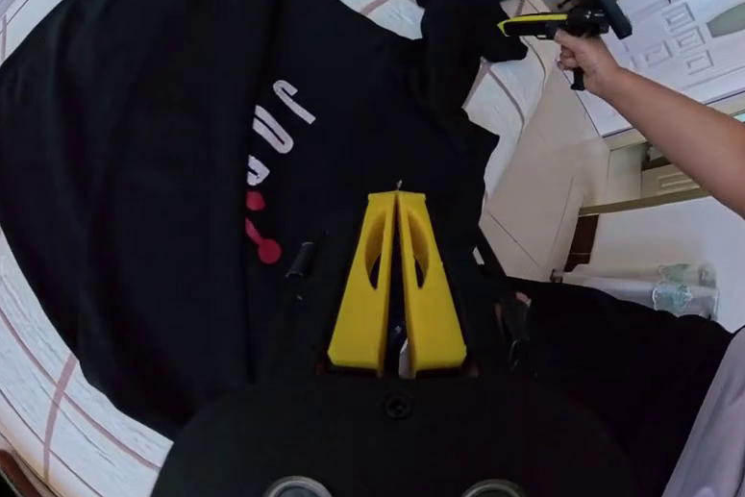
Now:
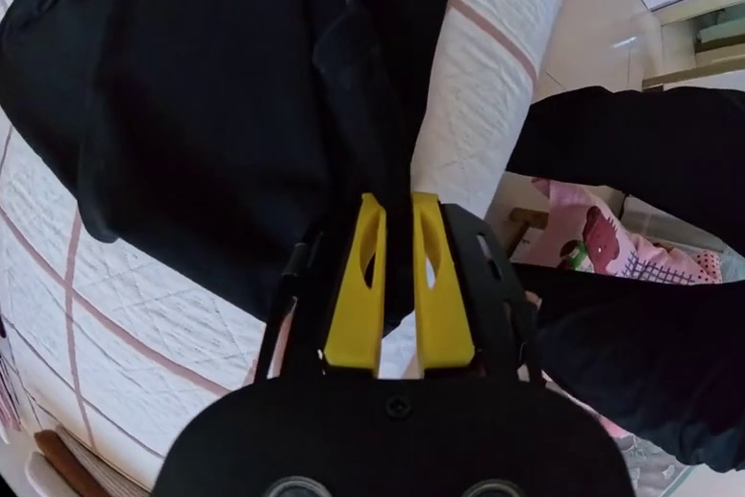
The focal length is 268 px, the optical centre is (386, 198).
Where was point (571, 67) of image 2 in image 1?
[509, 201]
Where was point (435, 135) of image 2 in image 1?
hidden
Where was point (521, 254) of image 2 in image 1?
hidden
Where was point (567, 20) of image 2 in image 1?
[515, 155]
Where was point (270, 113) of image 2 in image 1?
[228, 341]
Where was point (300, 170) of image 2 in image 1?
[245, 374]
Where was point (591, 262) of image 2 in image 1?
hidden
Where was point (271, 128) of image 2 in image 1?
[228, 349]
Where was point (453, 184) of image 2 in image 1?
hidden
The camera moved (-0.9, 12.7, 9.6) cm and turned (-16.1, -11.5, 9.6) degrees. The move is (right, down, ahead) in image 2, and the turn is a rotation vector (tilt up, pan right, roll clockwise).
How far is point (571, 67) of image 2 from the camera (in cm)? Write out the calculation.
Same point in image 1: (509, 201)
Lens distortion: too large to triangulate
Estimated depth ≈ 83.3 cm
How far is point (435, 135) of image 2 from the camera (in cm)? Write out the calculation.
Same point in image 1: hidden, so can't triangulate
Estimated depth ≈ 17.4 cm
